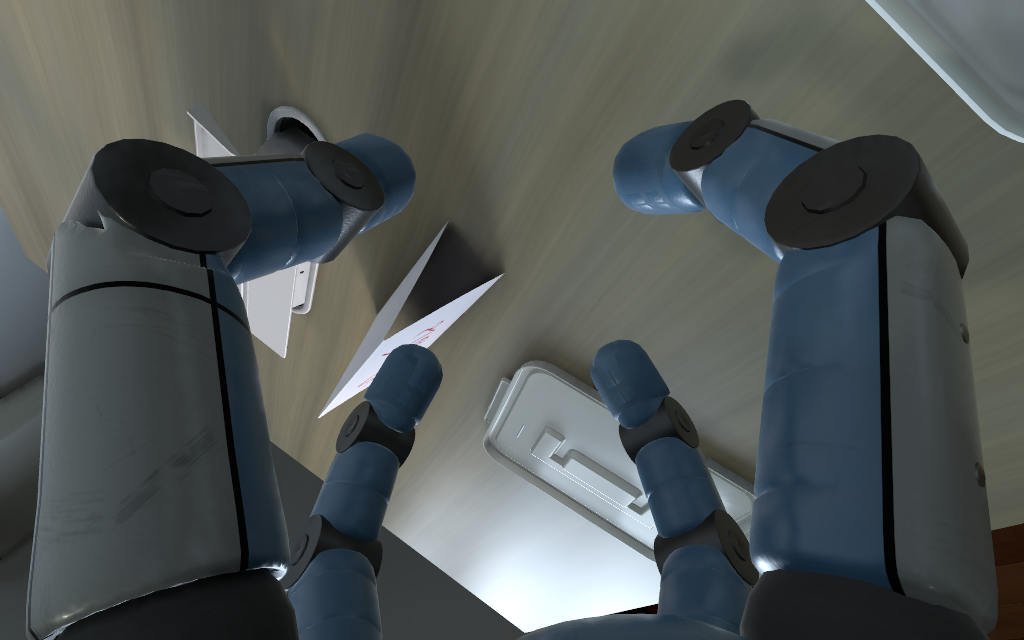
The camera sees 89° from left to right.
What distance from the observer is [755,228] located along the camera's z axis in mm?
77

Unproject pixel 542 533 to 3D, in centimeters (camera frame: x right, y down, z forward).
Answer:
(4.1, 28.5, 69.3)

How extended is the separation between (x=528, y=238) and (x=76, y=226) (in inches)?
13.93

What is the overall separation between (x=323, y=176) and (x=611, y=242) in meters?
0.300

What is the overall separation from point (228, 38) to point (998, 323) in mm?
563

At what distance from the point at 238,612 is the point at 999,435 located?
1.420 ft

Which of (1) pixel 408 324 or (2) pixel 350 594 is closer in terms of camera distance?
(2) pixel 350 594

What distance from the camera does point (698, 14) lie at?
0.864ft

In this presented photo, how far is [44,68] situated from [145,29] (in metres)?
0.221

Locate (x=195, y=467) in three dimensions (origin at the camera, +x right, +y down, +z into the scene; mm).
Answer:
(-28, 13, 46)

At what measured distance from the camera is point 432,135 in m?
0.384

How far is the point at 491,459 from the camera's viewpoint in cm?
63.6

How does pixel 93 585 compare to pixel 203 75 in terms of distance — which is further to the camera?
pixel 203 75

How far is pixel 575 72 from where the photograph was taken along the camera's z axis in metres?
0.309

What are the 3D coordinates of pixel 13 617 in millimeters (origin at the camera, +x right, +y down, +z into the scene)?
(-1500, 895, 1563)

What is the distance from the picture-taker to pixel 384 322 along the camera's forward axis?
0.426m

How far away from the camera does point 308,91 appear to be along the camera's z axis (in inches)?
16.30

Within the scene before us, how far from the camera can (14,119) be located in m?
0.673

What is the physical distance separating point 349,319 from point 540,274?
10.77 inches

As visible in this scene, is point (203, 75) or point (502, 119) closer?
point (502, 119)

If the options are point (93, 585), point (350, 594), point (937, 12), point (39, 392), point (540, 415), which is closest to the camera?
point (93, 585)

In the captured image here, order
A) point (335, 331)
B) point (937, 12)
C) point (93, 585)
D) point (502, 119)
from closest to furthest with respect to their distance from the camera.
point (93, 585)
point (937, 12)
point (502, 119)
point (335, 331)

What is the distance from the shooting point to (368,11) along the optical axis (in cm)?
34.7
